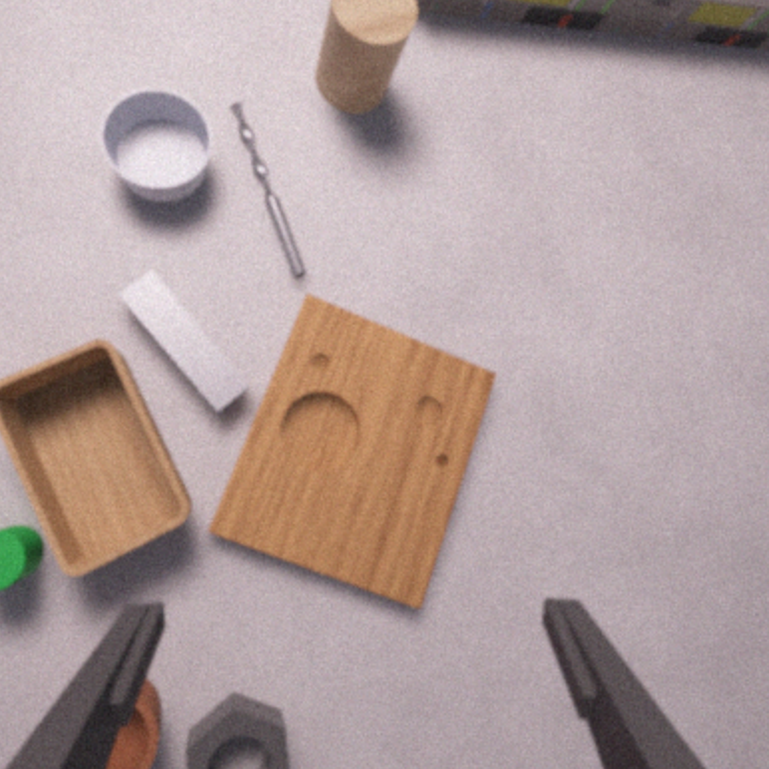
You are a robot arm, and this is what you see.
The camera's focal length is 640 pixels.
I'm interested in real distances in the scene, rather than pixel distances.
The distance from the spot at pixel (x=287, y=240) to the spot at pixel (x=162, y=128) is 3.1 inches.
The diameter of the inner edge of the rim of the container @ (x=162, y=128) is 1.8 inches.
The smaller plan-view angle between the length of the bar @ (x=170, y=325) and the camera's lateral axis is 48 degrees.
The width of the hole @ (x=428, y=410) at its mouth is 0.5 inches.
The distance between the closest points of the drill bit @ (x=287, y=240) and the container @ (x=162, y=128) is 0.7 inches.
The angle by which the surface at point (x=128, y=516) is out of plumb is 90 degrees.
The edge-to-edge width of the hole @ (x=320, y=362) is 0.3 inches.
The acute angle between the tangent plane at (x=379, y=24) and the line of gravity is 90 degrees.
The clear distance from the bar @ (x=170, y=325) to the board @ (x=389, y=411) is 0.3 inches.
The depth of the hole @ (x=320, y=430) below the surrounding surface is 0.3 inches.
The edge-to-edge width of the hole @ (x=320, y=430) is 1.4 inches.
